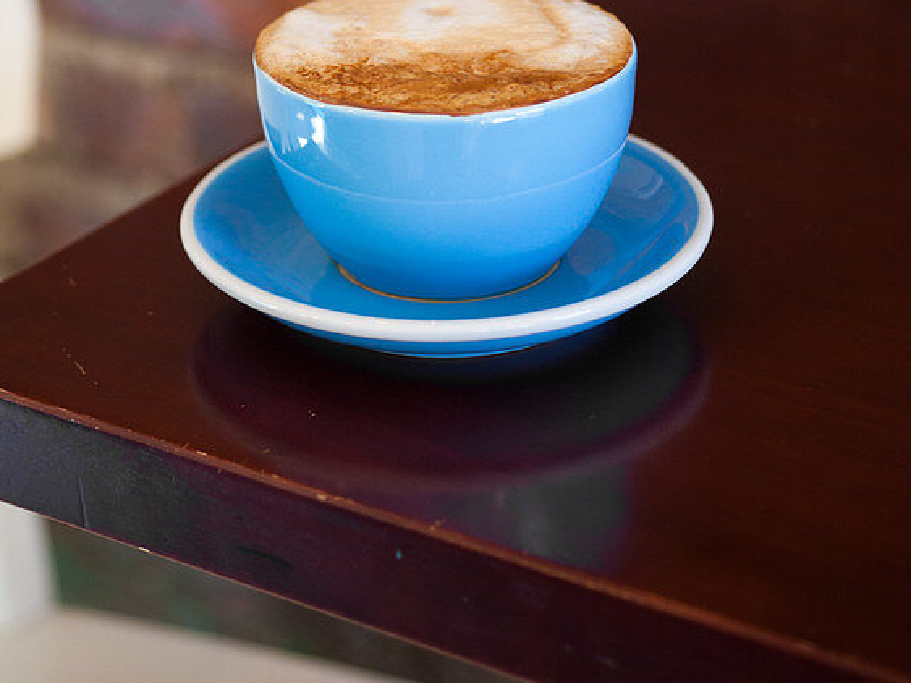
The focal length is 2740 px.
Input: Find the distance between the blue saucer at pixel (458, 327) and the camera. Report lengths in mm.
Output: 780 millimetres
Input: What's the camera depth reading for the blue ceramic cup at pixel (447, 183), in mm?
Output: 780 millimetres
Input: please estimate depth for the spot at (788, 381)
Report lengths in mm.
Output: 800 millimetres
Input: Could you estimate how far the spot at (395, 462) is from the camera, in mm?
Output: 764 millimetres
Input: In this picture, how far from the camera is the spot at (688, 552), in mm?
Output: 727 millimetres
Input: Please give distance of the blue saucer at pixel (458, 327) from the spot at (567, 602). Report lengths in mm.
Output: 91 millimetres
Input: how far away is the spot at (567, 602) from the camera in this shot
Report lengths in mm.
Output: 722 millimetres
